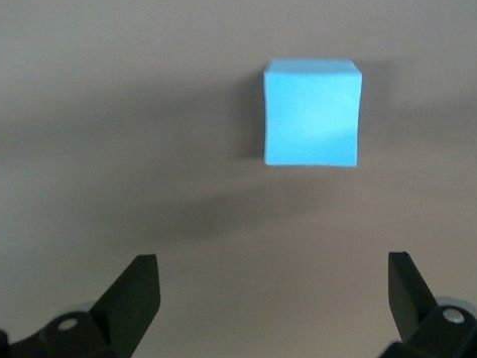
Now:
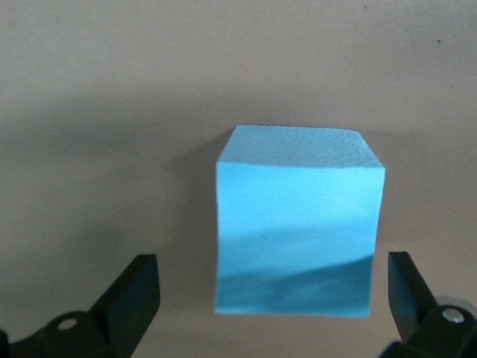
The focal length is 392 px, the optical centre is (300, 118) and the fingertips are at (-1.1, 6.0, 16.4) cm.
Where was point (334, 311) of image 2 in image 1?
[334, 159]
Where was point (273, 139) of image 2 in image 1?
[296, 63]
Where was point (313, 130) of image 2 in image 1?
[321, 59]
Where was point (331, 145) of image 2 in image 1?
[331, 65]
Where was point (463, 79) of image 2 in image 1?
[422, 23]
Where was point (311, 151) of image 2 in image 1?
[318, 67]
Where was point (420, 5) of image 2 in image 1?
out of view
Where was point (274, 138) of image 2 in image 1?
[296, 63]
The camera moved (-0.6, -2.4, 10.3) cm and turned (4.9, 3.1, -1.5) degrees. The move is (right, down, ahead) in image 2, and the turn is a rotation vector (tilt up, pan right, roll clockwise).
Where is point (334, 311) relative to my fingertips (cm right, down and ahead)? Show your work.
In image 1: (334, 159)
Lens distortion: small
Without the rotation = (334, 159) rotated by (-4.9, -3.1, 1.5) degrees = (311, 194)
Shift in y = 194 - 311 = -117 px
Pixels from centre = 194 - 118 = 76 px
Depth = (focal length * move down - pixels from centre * move ahead) / shift = (392 * (-2.4) - 76 * 10.3) / (-117) = (-940.8 - 782.8) / (-117) = -1723.6 / (-117) = 14.7 cm
Right of the camera = (x - centre x) * depth / focal length = (334 - 300) * 14.7 / 392 = 1.3 cm
Down from the camera = (y - centre y) * depth / focal length = (311 - 118) * 14.7 / 392 = 7.2 cm
Offset = (right, down, depth) - fingertips = (1.3, 7.2, 14.7) - (-1.1, 6.0, 16.4) = (2.4, 1.2, -1.7) cm
Would the fingertips close on that exact spot? maybe
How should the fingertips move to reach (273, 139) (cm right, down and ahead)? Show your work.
In image 1: (296, 63)
Lens distortion: small
Without the rotation = (296, 63) rotated by (-4.9, -3.1, 1.5) degrees = (276, 96)
Shift in y = 96 - 139 = -43 px
Pixels from centre = 96 - 118 = -22 px
Depth = (focal length * move down - pixels from centre * move ahead) / shift = (392 * (-2.4) - (-22) * 10.3) / (-43) = (-940.8 - (-226.6)) / (-43) = -714.2 / (-43) = 16.6 cm
Right of the camera = (x - centre x) * depth / focal length = (273 - 300) * 16.6 / 392 = -1.1 cm
Down from the camera = (y - centre y) * depth / focal length = (139 - 118) * 16.6 / 392 = 0.9 cm
Offset = (right, down, depth) - fingertips = (-1.1, 0.9, 16.6) - (-1.1, 6.0, 16.4) = (0.0, -5.1, 0.2) cm
Would the fingertips close on that exact spot? no
